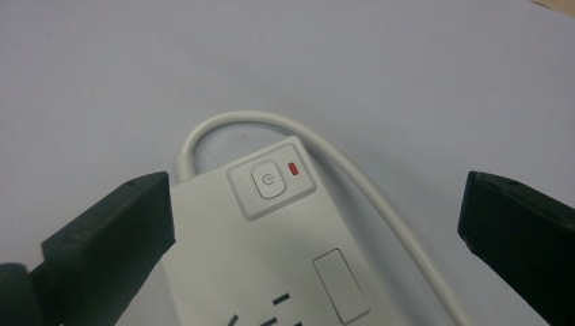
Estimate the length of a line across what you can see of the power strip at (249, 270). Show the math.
True span ≈ 8.1 cm
Edge pixels: (175, 302), (346, 230)
Span in pixels = sqrt((346 - 175)^2 + (302 - 230)^2) = 186 px
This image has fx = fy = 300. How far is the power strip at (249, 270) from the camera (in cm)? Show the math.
Distance from the camera = focal length * true span / span in pixels = 300 * 8.1 / 186 = 13.1 cm
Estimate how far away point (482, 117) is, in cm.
18.6
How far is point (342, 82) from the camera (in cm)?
19.6
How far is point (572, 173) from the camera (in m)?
0.172
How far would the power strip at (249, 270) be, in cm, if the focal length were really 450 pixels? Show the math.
Distance from the camera = focal length * true span / span in pixels = 450 * 8.1 / 186 = 19.6 cm
